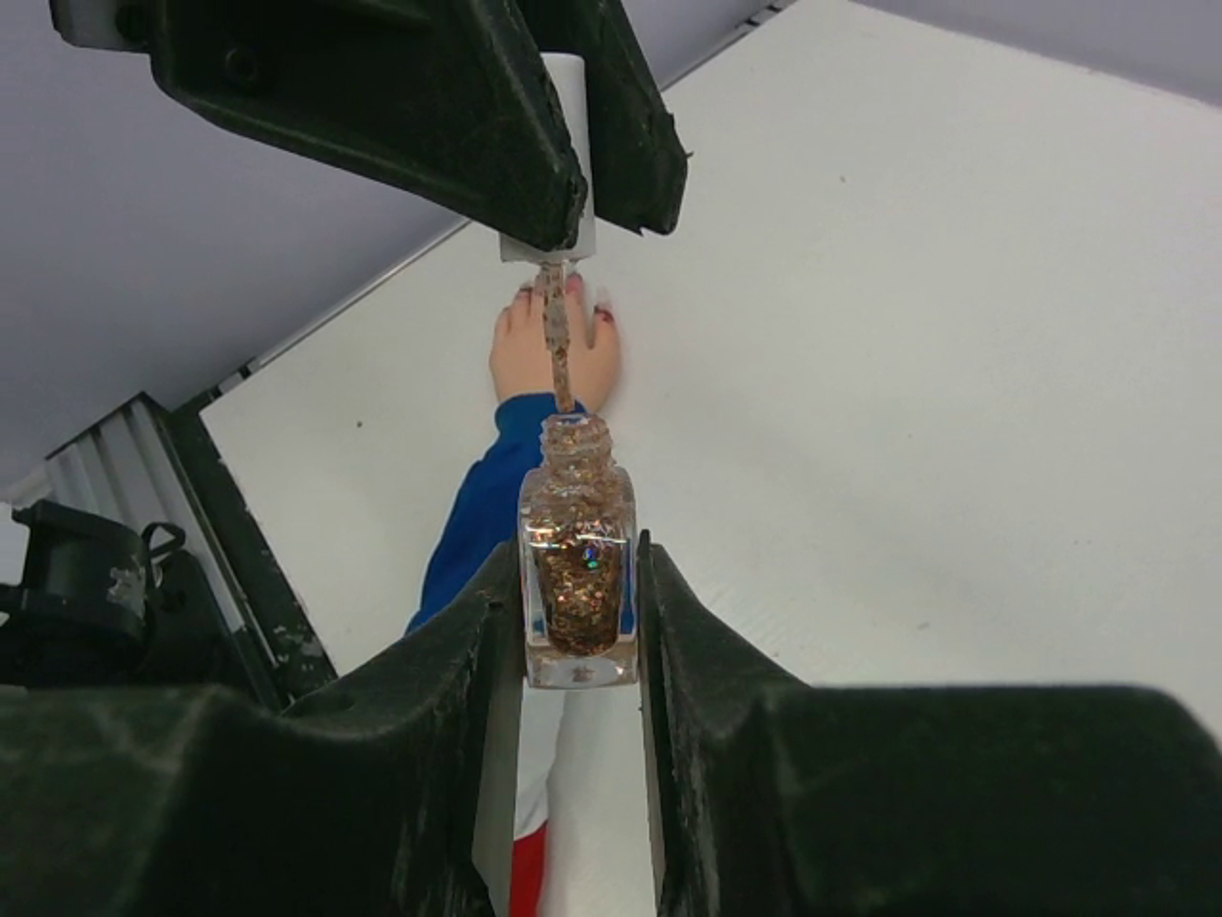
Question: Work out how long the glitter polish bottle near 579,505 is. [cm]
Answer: 4.7 cm

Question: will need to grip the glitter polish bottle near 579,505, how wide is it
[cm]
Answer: 1.9 cm

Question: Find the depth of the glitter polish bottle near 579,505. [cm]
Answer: 12.5 cm

